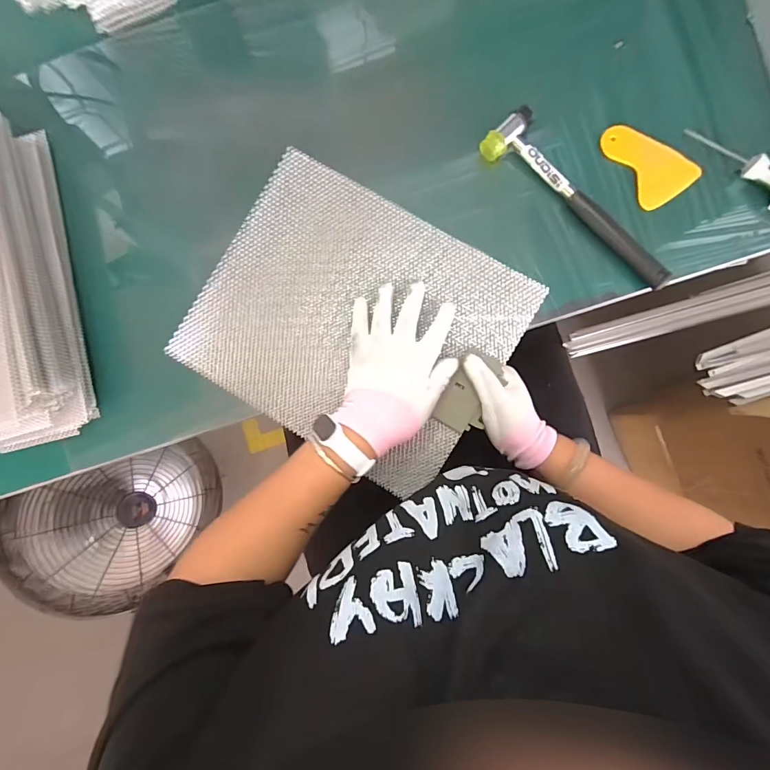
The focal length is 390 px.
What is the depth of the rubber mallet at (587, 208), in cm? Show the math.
Opposite edges: (508, 115), (657, 289)
Real size ≈ 24.6 cm
Size in the image = √((657 - 508)² + (289 - 115)²) = 229 px
Distance = focal length · real size / size in the image = 390 · 24.6 / 229 = 41.9 cm
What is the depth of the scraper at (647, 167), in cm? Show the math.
Opposite edges: (615, 124), (670, 201)
Real size ≈ 10.2 cm
Size in the image = √((670 - 615)² + (201 - 124)²) = 95 px
Distance = focal length · real size / size in the image = 390 · 10.2 / 95 = 41.9 cm
